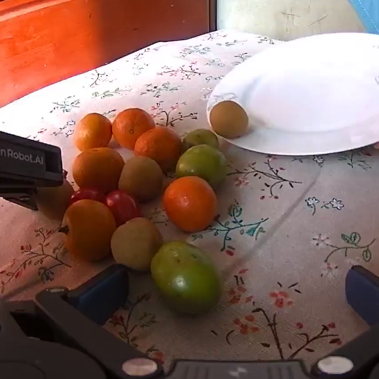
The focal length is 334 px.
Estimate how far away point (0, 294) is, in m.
0.137
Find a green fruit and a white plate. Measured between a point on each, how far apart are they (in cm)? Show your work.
Green fruit: pixel (185, 276), depth ≈ 13.1 cm
White plate: pixel (312, 95), depth ≈ 26.2 cm
Difference across the image ≈ 14.1 cm
Depth difference = 26.2 - 13.1 = 13.1 cm
Total distance = √(difference across the image² + depth difference²) = √(14.1² + 13.1²) = 19.2 cm
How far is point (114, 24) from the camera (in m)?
0.400
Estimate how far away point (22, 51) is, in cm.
32.6
